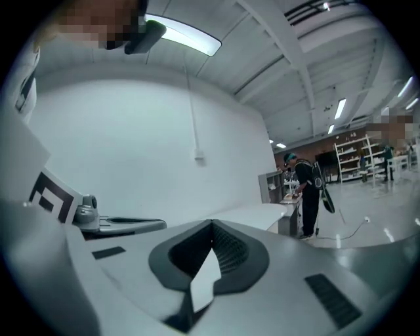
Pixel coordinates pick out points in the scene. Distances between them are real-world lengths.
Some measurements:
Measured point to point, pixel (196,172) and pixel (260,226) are 63.7 centimetres apart.
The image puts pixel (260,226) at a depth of 51.0 centimetres.
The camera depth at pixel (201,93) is 108.2 centimetres.
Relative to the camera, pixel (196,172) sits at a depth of 86.2 centimetres.
